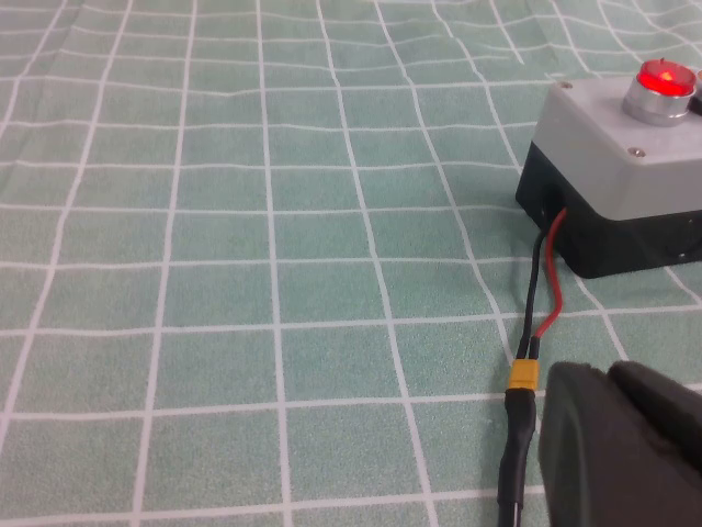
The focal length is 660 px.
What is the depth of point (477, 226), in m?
0.337
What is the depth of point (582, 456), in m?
0.086
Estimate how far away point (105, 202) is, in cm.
33.1
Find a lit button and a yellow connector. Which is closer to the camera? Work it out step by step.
Lit button: pixel (666, 80), depth ≈ 28.8 cm
Yellow connector: pixel (523, 376), depth ≈ 26.0 cm
Compare the depths: 26.0 < 28.8
Closer to the camera: yellow connector
